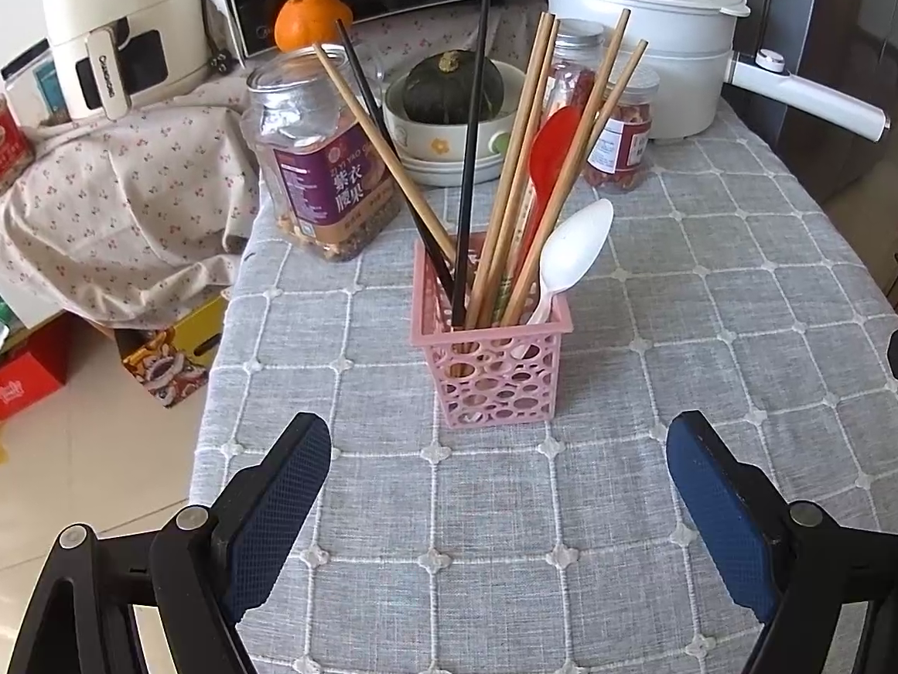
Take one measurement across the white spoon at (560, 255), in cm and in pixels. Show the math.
Physical size ~ 2.5 cm
Edges: (544, 245), (586, 273)
Size in the image = sqrt((586 - 544)**2 + (273 - 245)**2) = 50 px
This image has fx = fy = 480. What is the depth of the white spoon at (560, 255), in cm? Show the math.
Depth = focal length * physical size / size in the image = 480 * 2.5 / 50 = 24.0 cm
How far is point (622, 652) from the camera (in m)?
0.194
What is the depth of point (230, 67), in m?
0.528
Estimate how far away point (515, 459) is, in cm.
28.0
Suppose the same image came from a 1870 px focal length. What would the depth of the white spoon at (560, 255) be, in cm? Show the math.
Depth = focal length * physical size / size in the image = 1870 * 2.5 / 50 = 93.5 cm
